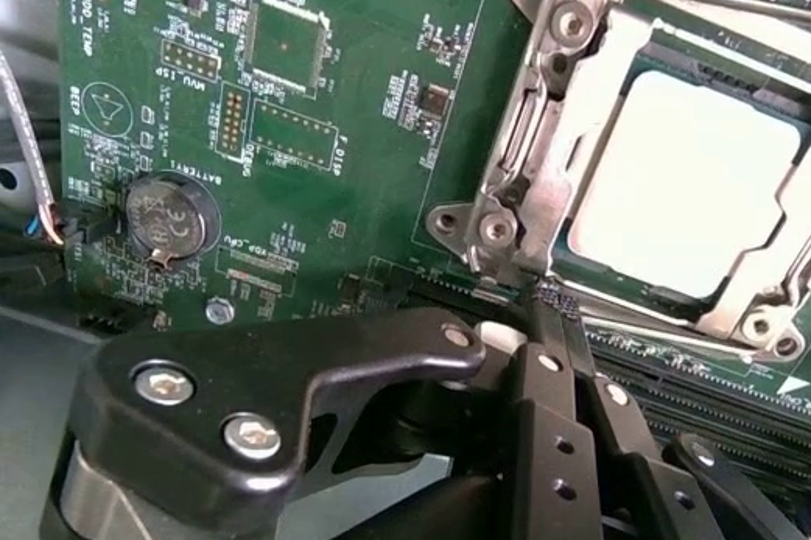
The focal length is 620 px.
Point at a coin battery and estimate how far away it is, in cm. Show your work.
Pixel: (168, 217)
Opposite edges: (127, 231), (214, 200)
Apparent size = √((214 − 127)² + (231 − 200)²) = 92 px
Actual size ≈ 2.4 cm
Depth = focal length × actual size / apparent size = 620 × 2.4 / 92 = 16.2 cm
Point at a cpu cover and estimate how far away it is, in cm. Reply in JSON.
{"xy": [537, 131], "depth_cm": 13.5}
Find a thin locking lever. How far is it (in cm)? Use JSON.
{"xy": [693, 343], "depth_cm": 16.1}
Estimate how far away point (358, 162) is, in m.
0.147
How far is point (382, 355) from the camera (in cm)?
9.9
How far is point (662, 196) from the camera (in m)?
0.137
